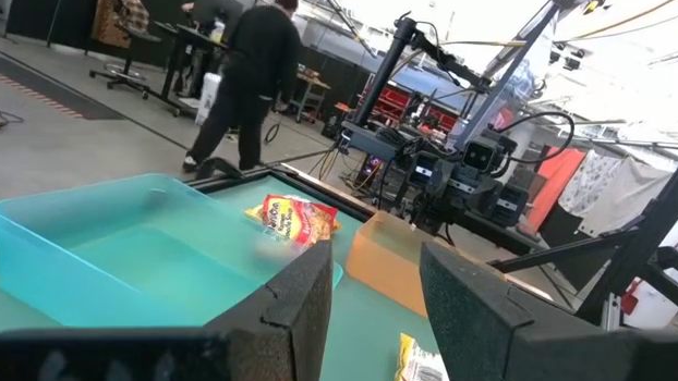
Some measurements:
### I want to know how far the point at (x=89, y=62) is from the camera. Measure in inches. Round it.
About 181in.

### What distance is the point at (x=434, y=181) from the camera at, in inches? Round it.
About 23in.

### camera to the point at (x=20, y=54) distance pls
Measure in inches. Round it.
About 153in.

